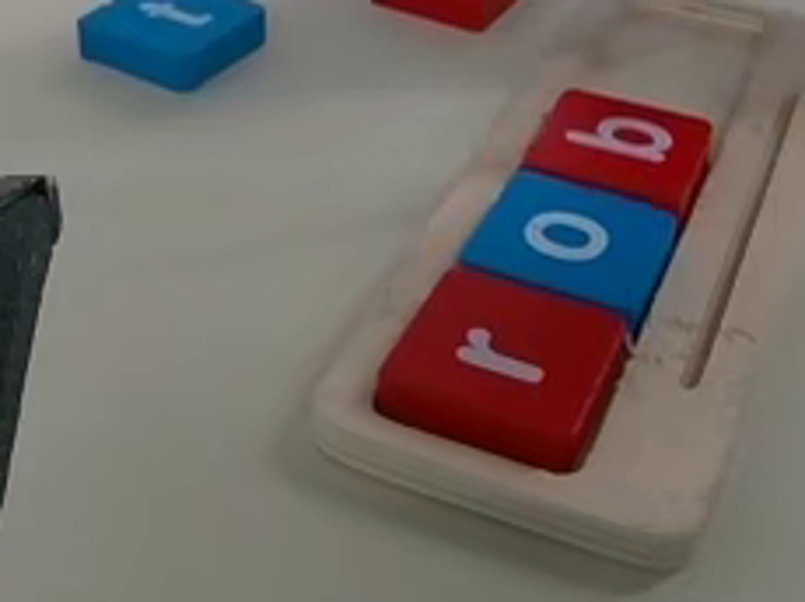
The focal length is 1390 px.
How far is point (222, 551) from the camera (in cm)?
19.8
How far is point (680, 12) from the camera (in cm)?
34.5
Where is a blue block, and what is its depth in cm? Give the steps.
Location: (554, 236)
Endpoints: (490, 209), (660, 275)
Span in pixels = √((660 - 490)² + (275 - 209)²) = 182 px
Real span ≈ 3.3 cm
Depth = focal length · real span / span in pixels = 1390 · 3.3 / 182 = 25.2 cm
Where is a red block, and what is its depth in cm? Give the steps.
Location: (502, 369)
Endpoints: (404, 333), (607, 401)
Span in pixels = √((607 - 404)² + (401 - 333)²) = 214 px
Real span ≈ 3.4 cm
Depth = focal length · real span / span in pixels = 1390 · 3.4 / 214 = 22.1 cm
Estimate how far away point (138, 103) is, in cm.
30.3
